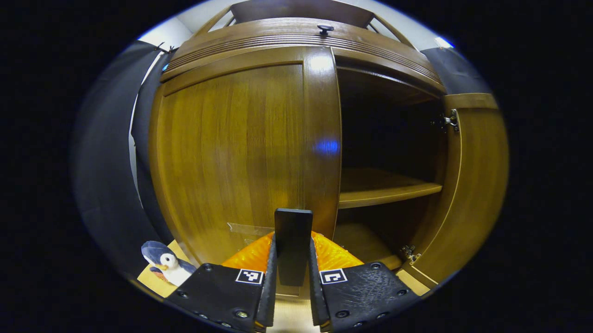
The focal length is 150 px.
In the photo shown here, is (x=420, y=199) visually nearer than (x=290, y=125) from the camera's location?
No

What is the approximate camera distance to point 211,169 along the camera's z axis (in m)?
0.15

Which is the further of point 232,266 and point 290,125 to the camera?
point 290,125

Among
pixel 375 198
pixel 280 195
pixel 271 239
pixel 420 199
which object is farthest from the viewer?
pixel 420 199

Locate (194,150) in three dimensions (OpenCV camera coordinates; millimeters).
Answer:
(-122, -25, 148)

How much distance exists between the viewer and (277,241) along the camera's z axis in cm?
12.2

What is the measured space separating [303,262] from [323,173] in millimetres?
104

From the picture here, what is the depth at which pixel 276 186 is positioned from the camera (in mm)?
147

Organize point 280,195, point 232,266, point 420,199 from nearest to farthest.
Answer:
point 232,266 < point 280,195 < point 420,199

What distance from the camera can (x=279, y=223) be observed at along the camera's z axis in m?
0.12

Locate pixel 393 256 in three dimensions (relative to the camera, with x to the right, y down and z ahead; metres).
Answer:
(0.285, 0.293, 0.286)

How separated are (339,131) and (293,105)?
0.05m

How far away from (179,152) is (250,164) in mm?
109

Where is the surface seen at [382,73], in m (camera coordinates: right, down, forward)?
(0.123, -0.153, 0.142)

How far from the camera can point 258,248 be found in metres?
0.11

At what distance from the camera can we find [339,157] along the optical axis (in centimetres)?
13.4

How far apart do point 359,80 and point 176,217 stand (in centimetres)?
38.2

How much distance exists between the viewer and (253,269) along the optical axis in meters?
0.08

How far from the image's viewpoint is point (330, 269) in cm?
7.4

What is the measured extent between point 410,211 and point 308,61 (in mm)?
409

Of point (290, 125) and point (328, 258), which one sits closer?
point (328, 258)

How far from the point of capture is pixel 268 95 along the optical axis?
127 millimetres

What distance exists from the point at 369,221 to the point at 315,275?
0.51 m
